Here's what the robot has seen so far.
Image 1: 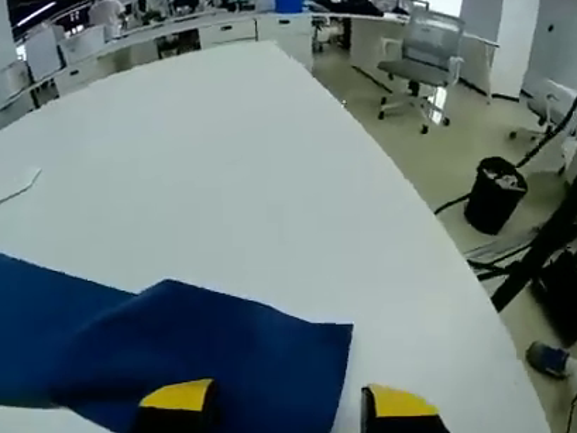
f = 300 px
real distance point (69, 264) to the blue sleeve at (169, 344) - 15 cm
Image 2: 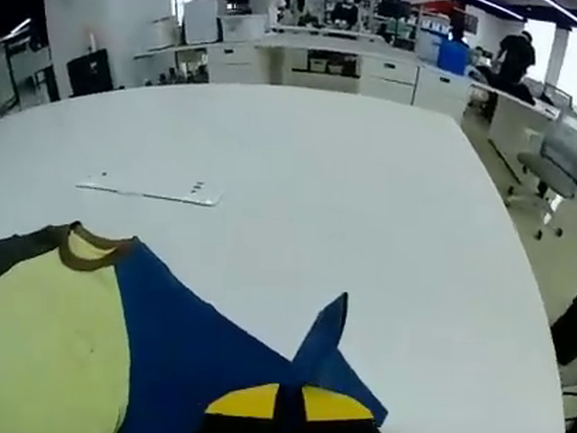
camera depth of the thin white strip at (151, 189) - 41 cm
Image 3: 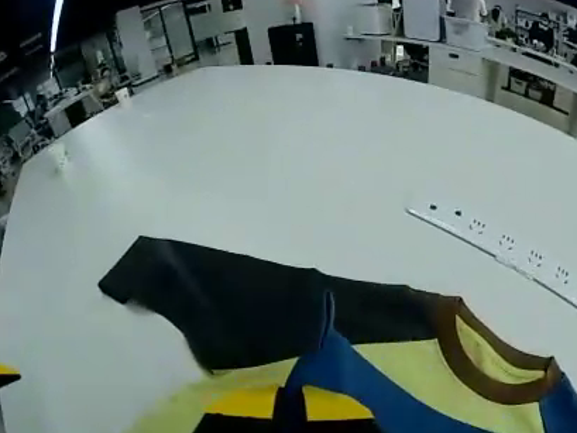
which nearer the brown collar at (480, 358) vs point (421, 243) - the brown collar at (480, 358)
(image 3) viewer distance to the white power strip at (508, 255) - 27 cm
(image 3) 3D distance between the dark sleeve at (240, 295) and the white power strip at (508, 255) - 30 cm
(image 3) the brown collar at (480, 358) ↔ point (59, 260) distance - 57 cm
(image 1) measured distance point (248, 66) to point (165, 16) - 484 cm
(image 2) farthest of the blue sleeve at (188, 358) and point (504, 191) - point (504, 191)
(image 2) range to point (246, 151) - 51 cm
